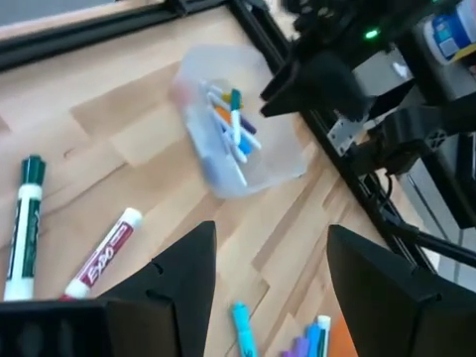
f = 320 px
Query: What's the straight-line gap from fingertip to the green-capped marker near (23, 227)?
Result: 9.4 inches
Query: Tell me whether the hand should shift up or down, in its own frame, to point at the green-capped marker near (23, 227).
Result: Down
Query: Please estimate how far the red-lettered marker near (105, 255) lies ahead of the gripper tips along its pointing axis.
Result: 5.9 inches
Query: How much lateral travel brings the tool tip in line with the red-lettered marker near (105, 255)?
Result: Left by 5.4 inches
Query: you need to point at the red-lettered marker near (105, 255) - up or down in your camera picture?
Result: Down
